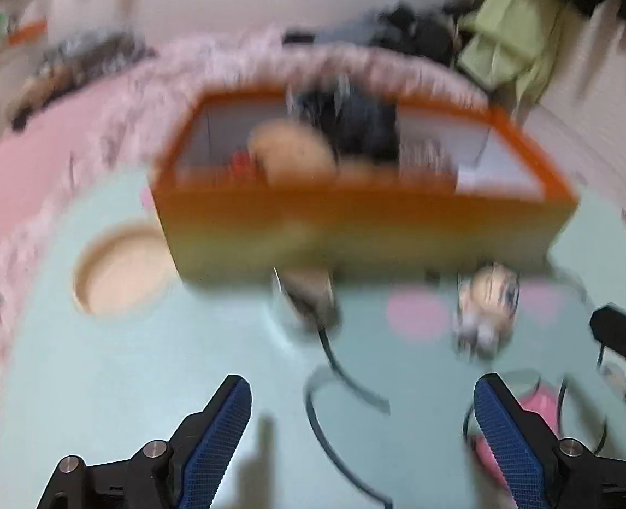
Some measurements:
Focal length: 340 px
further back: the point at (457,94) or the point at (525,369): The point at (457,94).
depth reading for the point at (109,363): 0.145 m.
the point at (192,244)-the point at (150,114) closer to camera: The point at (192,244).
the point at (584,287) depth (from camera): 0.198 m.
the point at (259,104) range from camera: 0.230 m.
